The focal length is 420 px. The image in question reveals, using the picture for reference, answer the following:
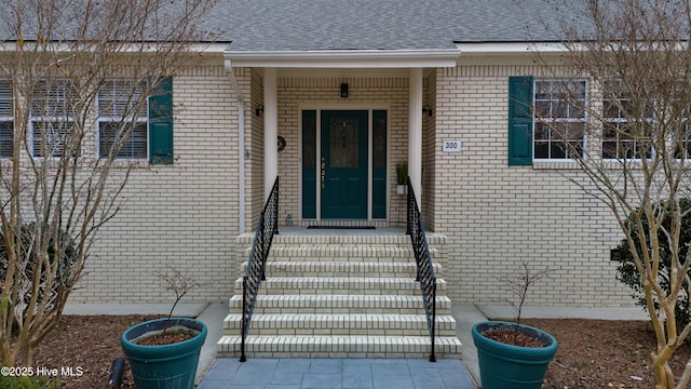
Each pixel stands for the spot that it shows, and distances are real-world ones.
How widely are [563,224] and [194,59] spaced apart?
230 inches

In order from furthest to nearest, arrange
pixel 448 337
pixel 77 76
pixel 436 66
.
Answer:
pixel 436 66 → pixel 448 337 → pixel 77 76

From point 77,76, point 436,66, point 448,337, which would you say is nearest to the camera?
point 77,76

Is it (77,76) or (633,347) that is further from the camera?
(633,347)

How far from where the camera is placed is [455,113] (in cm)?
628

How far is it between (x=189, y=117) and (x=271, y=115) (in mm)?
1204

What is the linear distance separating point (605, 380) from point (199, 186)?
5.49 meters

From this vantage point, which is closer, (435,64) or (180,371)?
(180,371)

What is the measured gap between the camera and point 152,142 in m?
6.28

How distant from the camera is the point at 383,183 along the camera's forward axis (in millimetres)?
7402

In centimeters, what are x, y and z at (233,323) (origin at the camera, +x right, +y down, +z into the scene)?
(-121, 140, 458)

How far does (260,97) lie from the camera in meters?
6.88

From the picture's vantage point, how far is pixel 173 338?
3686mm

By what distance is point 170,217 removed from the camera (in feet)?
20.8

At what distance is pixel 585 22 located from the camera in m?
6.45

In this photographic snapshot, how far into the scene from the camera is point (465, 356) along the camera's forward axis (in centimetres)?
451

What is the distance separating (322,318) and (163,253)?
297 cm

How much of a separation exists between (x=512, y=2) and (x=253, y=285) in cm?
649

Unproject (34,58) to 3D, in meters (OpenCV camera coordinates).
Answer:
(-2.29, -1.00, 3.12)

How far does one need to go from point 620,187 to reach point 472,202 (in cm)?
221

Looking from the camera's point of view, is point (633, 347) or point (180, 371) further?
point (633, 347)

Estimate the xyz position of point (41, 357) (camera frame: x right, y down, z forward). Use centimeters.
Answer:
(-305, 163, 425)

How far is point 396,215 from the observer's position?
24.1 feet
